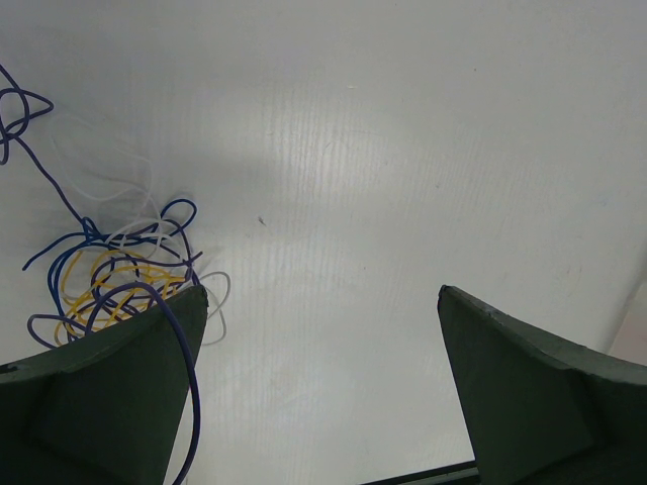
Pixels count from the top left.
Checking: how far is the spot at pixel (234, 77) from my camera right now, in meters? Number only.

0.22

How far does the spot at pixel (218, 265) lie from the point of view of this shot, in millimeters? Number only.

261

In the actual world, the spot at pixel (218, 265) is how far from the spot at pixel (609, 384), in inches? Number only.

9

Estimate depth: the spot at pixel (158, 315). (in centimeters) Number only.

11

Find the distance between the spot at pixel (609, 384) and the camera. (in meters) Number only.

0.06

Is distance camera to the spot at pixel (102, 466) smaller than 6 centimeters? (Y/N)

N.

